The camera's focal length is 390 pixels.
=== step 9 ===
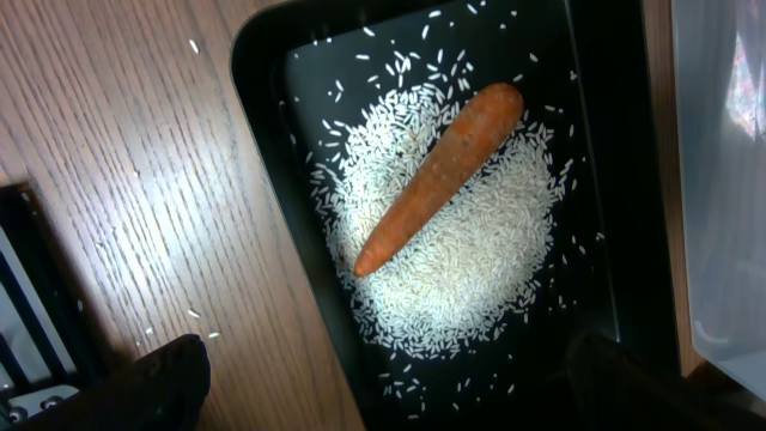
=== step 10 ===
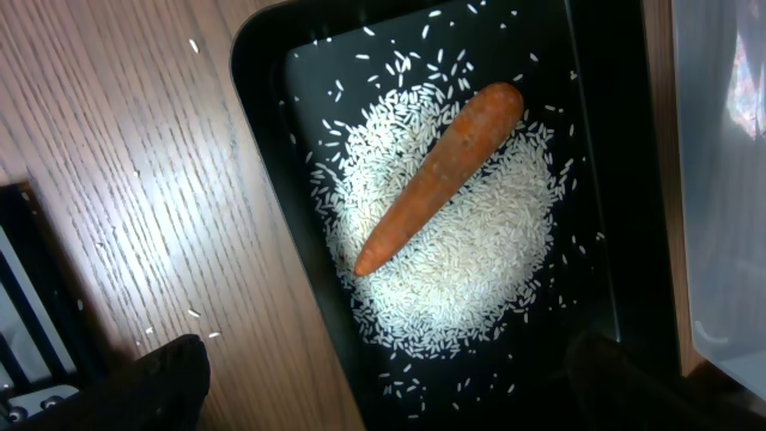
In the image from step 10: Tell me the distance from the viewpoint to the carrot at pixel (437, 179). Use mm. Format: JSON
{"value_mm": 202}
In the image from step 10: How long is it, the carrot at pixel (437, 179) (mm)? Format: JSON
{"value_mm": 130}
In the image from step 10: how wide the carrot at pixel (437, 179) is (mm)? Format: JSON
{"value_mm": 23}
